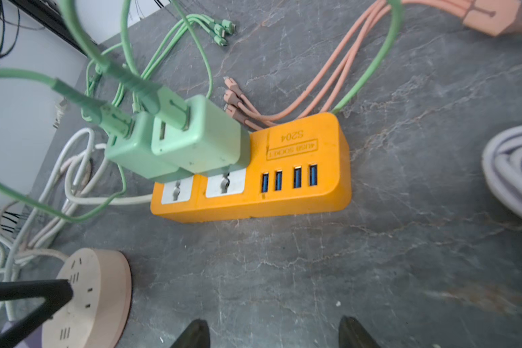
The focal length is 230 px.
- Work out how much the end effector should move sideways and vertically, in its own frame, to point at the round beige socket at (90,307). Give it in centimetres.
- 15.7 cm left and 7.9 cm down
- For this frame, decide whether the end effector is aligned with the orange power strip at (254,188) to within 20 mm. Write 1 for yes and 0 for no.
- 0
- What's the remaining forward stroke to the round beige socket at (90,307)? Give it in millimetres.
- 76 mm
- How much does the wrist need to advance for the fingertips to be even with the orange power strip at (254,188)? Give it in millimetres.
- 69 mm
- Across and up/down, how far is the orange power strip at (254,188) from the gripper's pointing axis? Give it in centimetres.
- 1.0 cm left and 2.9 cm up
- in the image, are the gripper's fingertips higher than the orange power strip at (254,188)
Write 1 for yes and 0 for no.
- 0
